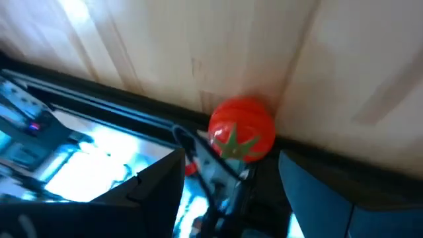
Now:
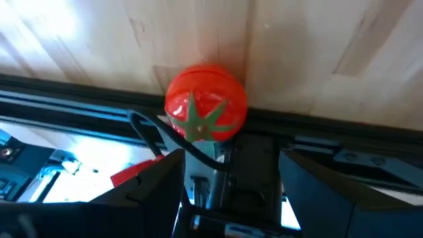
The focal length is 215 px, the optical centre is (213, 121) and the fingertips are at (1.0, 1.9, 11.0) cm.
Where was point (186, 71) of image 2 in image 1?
[229, 103]
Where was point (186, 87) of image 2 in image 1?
[229, 118]
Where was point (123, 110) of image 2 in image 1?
[168, 120]
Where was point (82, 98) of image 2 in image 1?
[135, 105]
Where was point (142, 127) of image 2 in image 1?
[181, 138]
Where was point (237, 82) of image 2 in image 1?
[269, 117]
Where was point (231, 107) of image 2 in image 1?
[263, 138]
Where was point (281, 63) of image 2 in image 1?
[309, 106]
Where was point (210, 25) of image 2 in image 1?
[255, 72]
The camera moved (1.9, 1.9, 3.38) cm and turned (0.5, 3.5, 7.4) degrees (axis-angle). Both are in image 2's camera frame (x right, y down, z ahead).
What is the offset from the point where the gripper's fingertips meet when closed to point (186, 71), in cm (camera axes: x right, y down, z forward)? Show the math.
Match in image 1: (229, 103)
Lens distortion: small
With the camera's turn undone = (229, 103) rotated by (-0.5, -3.5, -7.4) degrees = (214, 104)
Parallax in y = 104 − 71 = 33 px
Pixels from centre = 104 − 121 = -17 px
Depth = (focal length × move down − pixels from centre × move ahead) ÷ parallax = (215 × 1.9 − (-17) × 3.38) ÷ 33 = (408.5 − (-57.46)) ÷ 33 = 465.96 ÷ 33 = 14.1 cm
Right of the camera = (x − centre x) × depth ÷ focal length = (186 − 213) × 14.1 ÷ 215 = -1.8 cm
Down from the camera = (y − centre y) × depth ÷ focal length = (71 − 121) × 14.1 ÷ 215 = -3.3 cm
From the fingertips = (right, down, depth) − fingertips = (-1.8, -3.3, 14.1) − (1.0, 1.9, 11.0) = (-2.8, -5.2, 3.1) cm
Between the fingers? no
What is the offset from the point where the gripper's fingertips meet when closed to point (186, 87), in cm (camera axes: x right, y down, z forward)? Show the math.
Match in image 1: (229, 118)
Lens distortion: small
With the camera's turn undone = (229, 118) rotated by (-0.5, -3.5, -7.4) degrees = (215, 119)
Parallax in y = 119 − 87 = 32 px
Pixels from centre = 119 − 121 = -2 px
Depth = (focal length × move down − pixels from centre × move ahead) ÷ parallax = (215 × 1.9 − (-2) × 3.38) ÷ 32 = (408.5 − (-6.76)) ÷ 32 = 415.26 ÷ 32 = 13.0 cm
Right of the camera = (x − centre x) × depth ÷ focal length = (186 − 213) × 13.0 ÷ 215 = -1.6 cm
Down from the camera = (y − centre y) × depth ÷ focal length = (87 − 121) × 13.0 ÷ 215 = -2.1 cm
From the fingertips = (right, down, depth) − fingertips = (-1.6, -2.1, 13.0) − (1.0, 1.9, 11.0) = (-2.6, -4.0, 2.0) cm
Between the fingers? no
